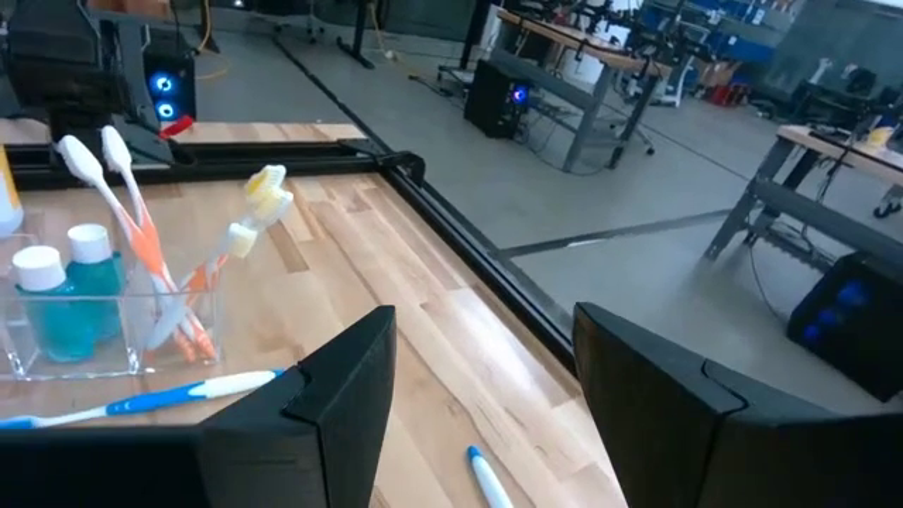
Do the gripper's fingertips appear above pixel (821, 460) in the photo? Yes.
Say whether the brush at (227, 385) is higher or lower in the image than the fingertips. Lower.
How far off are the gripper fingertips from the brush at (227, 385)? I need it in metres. Roughly 0.309 metres.
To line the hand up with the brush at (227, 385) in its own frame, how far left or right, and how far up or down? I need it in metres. Left: 0.179 metres, down: 0.164 metres.
